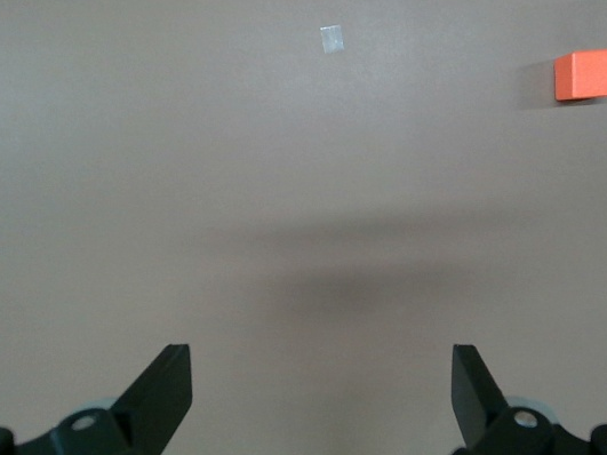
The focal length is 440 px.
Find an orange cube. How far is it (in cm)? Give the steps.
Pixel: (588, 73)
Opposite edges: (586, 51), (587, 98)
Size in the image = √((587 − 586)² + (98 − 51)²) = 47 px
Physical size ≈ 5.0 cm
Depth = focal length × physical size / size in the image = 440 × 5.0 / 47 = 46.8 cm
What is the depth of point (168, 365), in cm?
13.3
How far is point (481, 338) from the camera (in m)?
0.559
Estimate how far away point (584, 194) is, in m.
0.531
